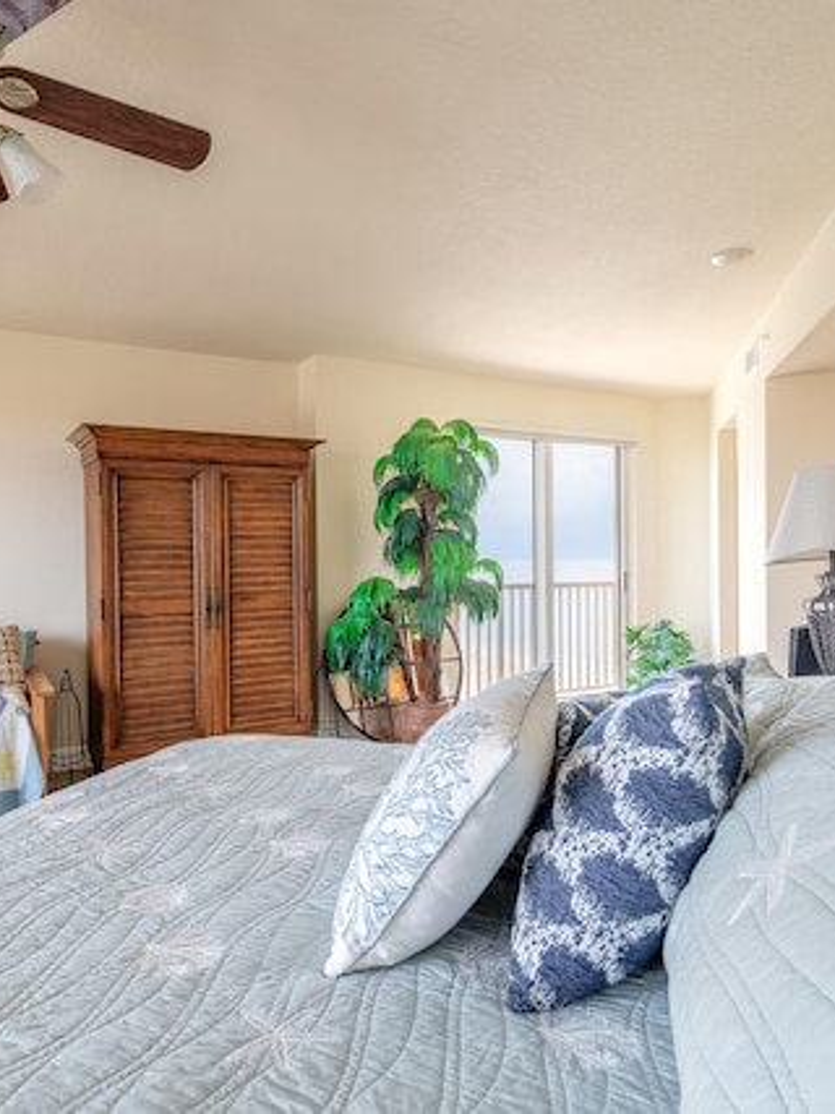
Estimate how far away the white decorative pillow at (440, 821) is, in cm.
85.9
